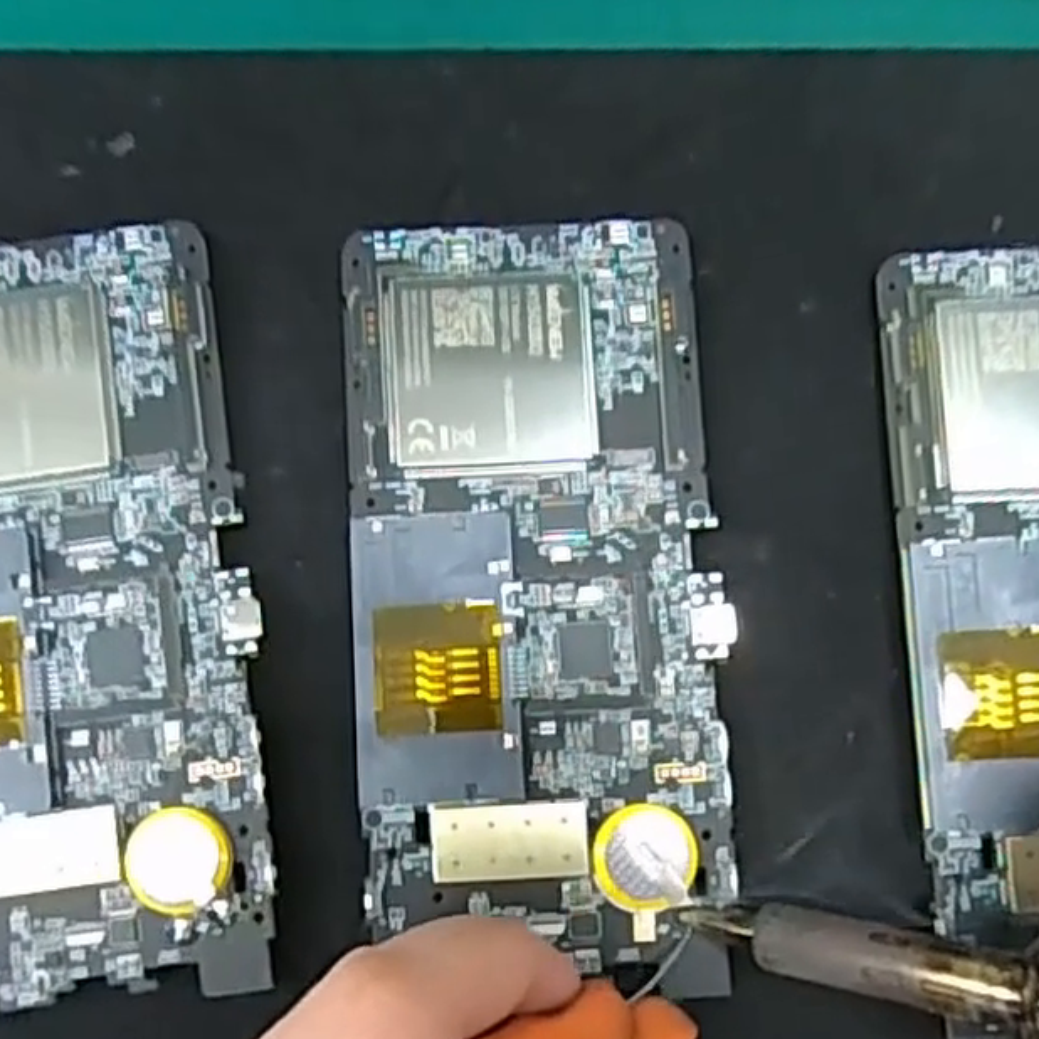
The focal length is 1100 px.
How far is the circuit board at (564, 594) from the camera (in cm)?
22.1
